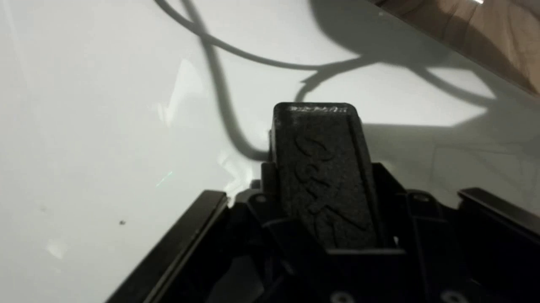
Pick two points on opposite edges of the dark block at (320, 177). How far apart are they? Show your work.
Actual size ≈ 4.6 cm
Edge pixels: (277, 186), (371, 167)
Apparent size = √((371 − 277)² + (186 − 167)²) = 96 px
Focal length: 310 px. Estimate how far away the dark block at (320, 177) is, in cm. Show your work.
Depth = focal length × actual size / apparent size = 310 × 4.6 / 96 = 14.9 cm
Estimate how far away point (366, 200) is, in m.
0.138
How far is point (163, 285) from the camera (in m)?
0.080
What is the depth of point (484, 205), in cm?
11.7
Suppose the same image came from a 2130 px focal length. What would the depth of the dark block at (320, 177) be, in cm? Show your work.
Depth = focal length × actual size / apparent size = 2130 × 4.6 / 96 = 102.1 cm
